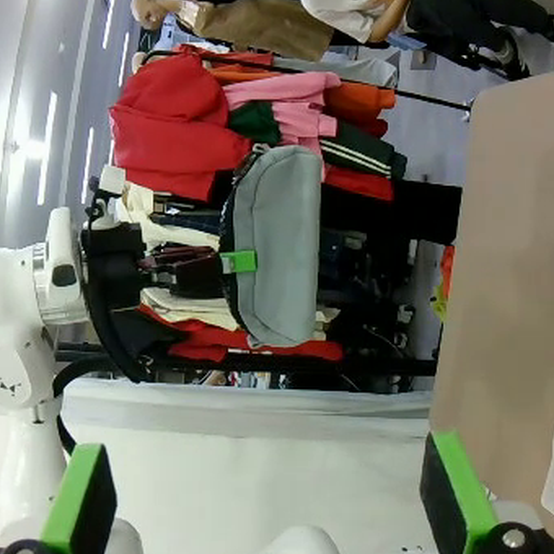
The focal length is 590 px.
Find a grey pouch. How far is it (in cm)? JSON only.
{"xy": [269, 219], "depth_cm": 61.9}
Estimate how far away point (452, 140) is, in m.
2.696
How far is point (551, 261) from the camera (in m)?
0.702
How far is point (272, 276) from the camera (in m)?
0.630
